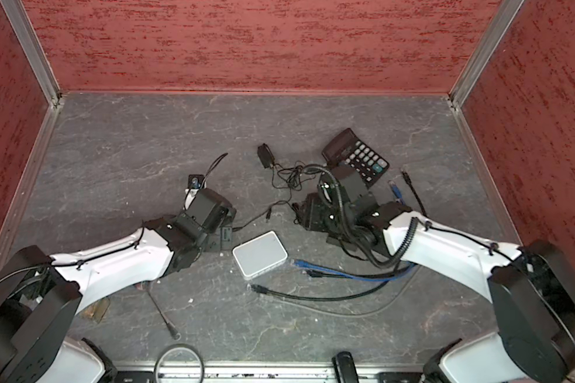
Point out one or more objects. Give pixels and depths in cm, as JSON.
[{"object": "black ethernet cable", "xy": [382, 285], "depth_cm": 89.0}, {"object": "grey thin cable", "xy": [398, 298], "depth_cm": 86.8}, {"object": "black clip handle", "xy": [344, 366], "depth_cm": 74.9}, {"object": "black cable ring", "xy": [199, 358], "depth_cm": 78.3}]
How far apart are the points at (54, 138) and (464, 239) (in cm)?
99.3
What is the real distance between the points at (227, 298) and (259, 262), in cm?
9.7
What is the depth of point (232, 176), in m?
1.059
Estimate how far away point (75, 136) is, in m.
1.142
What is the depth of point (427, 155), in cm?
111.7
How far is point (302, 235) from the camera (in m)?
0.945
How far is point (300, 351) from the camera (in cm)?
80.6
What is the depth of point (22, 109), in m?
1.119
